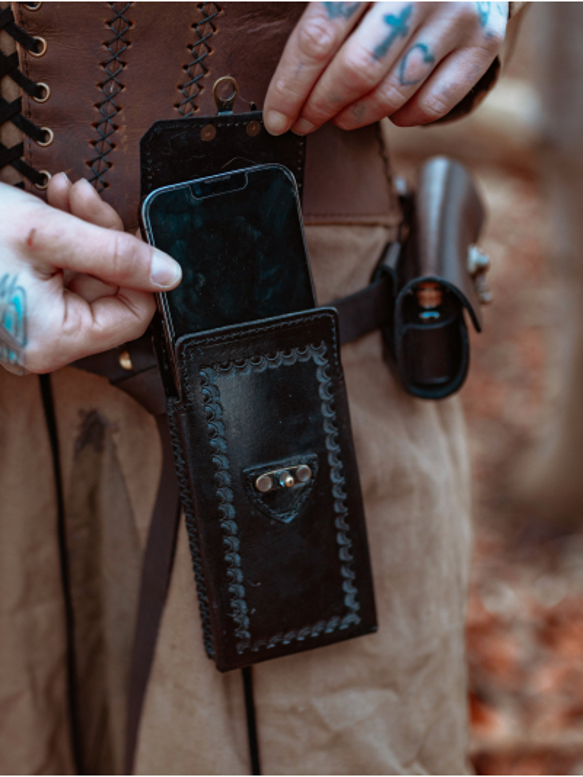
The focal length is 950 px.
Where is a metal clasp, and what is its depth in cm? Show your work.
Location: (283, 478)
Edge pixels: (255, 486), (311, 471)
Size in the image = sqrt((311 - 255)**2 + (486 - 471)**2) = 58 px
True size ~ 2.7 cm
Depth = focal length * true size / size in the image = 950 * 2.7 / 58 = 44.2 cm
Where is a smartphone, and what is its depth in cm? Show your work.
Location: (231, 250)
Edge pixels: (172, 352), (264, 165)
Size in the image = sqrt((264 - 172)**2 + (352 - 165)**2) = 208 px
True size ~ 9.5 cm
Depth = focal length * true size / size in the image = 950 * 9.5 / 208 = 43.4 cm
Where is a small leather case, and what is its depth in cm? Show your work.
Location: (264, 445)
Edge pixels: (212, 117), (295, 650)
Size in the image = sqrt((295 - 212)**2 + (650 - 117)**2) = 539 px
True size ~ 25.2 cm
Depth = focal length * true size / size in the image = 950 * 25.2 / 539 = 44.4 cm
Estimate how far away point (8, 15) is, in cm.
41.9
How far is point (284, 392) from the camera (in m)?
0.44
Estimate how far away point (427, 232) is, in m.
0.53
